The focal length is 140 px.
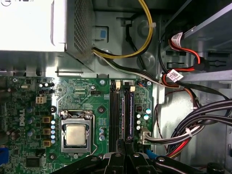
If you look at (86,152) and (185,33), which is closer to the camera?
(185,33)

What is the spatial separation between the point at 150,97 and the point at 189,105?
7.6 centimetres

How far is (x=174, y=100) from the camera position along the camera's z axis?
0.802 ft

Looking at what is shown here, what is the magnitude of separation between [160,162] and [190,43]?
0.155 metres

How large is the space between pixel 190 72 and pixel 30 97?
228mm

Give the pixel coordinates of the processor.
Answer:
[76, 135]

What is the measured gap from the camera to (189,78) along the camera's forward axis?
0.474ft

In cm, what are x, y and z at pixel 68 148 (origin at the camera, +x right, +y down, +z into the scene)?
(-7.3, 9.1, 21.9)

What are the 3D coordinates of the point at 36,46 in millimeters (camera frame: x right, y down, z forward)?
(-44, -24, 80)

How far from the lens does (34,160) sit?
0.220m

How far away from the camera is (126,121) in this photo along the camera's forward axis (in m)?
0.219

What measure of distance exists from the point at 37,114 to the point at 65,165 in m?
0.091

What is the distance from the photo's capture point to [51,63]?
0.136 metres

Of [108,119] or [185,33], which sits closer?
[185,33]

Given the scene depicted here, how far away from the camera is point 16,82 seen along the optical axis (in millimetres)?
218

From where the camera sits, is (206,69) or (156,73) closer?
(206,69)

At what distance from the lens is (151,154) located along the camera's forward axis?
0.204m

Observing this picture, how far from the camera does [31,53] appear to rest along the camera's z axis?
85 millimetres
